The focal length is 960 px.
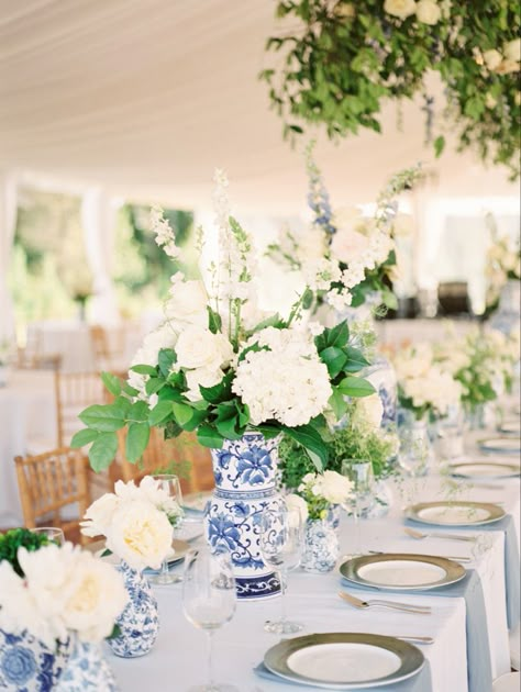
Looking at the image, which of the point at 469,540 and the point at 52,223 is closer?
the point at 469,540

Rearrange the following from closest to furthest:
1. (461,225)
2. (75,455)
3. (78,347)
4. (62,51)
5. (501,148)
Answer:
(75,455)
(501,148)
(62,51)
(78,347)
(461,225)

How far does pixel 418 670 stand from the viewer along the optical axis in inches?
58.2

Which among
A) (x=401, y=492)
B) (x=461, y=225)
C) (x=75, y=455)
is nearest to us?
(x=401, y=492)

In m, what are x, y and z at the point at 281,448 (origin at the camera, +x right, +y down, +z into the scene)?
(0.05, 0.23, 2.11)

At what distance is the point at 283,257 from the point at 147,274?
54.2 ft

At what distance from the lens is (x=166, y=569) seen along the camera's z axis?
2010mm

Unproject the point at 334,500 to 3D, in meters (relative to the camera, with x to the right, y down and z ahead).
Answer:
(0.15, 0.32, 2.00)

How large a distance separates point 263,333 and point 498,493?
1.23 m

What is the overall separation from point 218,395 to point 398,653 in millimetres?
570

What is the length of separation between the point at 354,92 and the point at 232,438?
1.66 m

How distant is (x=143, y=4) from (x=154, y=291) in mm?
15684

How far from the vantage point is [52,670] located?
1333 mm

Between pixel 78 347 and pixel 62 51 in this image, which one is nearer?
pixel 62 51

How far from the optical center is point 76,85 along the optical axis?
211 inches

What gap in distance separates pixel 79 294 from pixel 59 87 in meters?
5.99

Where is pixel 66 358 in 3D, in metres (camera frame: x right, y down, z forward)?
(-2.08, 0.14, 10.27)

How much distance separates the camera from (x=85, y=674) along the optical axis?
1.22 m

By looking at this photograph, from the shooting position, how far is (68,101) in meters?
5.82

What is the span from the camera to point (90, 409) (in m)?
1.90

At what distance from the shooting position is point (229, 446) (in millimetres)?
1887

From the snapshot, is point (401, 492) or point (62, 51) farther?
point (62, 51)

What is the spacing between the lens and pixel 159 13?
12.7 ft
